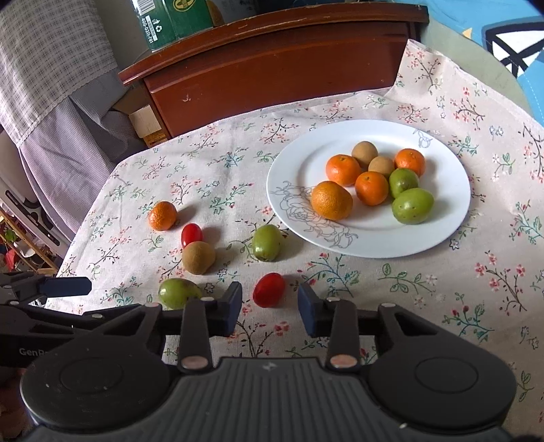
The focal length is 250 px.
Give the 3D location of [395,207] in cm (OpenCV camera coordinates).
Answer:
(10.1, -1.7, 18.4)

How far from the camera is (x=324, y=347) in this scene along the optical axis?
15.0 cm

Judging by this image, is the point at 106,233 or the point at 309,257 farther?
the point at 106,233

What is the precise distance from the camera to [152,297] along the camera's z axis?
0.213 m

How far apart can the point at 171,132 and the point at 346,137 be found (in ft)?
1.018

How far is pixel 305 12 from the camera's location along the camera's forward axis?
0.246 m

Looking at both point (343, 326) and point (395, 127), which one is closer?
point (343, 326)

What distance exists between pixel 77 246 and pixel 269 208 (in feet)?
0.974

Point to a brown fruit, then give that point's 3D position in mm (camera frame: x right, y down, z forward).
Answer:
(198, 257), at (-59, 24, 207)

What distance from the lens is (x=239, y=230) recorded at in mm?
241

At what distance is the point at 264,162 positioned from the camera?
30.6 cm

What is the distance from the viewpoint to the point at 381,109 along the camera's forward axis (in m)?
0.314

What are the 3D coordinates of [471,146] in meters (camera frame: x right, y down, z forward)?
(0.246, -0.100, 0.220)

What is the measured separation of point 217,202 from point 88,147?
45.1 cm

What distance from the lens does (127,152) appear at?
22.18 inches

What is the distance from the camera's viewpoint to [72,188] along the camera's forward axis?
20.47 inches

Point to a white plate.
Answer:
(452,217)

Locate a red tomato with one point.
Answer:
(191,234)

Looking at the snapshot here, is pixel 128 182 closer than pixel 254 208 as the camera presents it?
No

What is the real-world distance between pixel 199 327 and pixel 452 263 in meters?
0.186
